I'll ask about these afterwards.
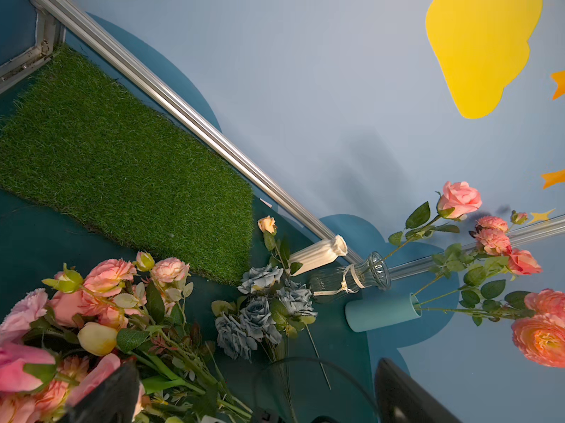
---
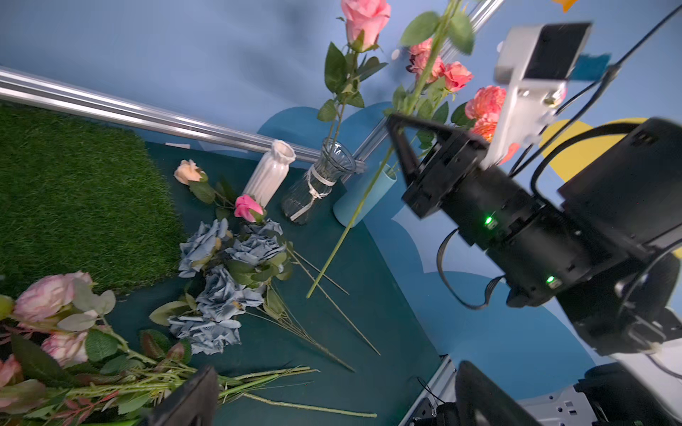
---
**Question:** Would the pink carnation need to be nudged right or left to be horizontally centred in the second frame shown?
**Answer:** Left.

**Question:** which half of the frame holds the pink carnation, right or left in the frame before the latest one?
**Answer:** Left.

